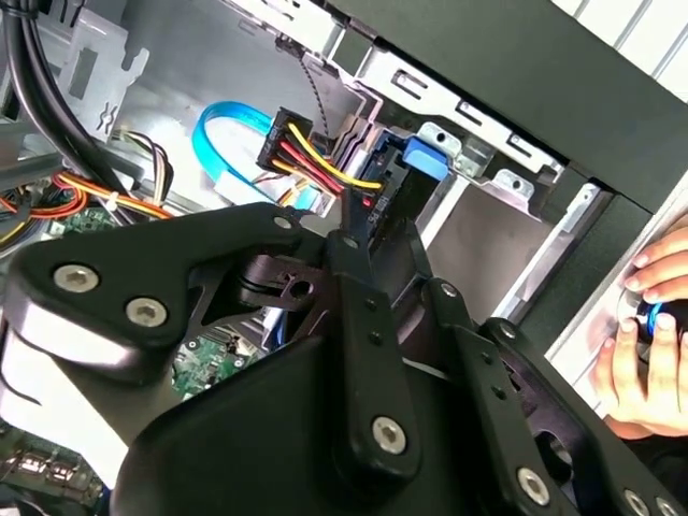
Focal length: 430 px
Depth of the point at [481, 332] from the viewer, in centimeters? 12.2 centimeters
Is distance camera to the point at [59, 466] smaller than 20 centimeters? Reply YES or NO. NO
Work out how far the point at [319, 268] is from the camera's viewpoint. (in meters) 0.115 meters
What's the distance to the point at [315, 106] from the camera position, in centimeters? 29.8 centimeters
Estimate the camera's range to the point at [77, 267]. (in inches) 2.7 inches
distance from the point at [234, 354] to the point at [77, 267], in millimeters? 280 millimeters
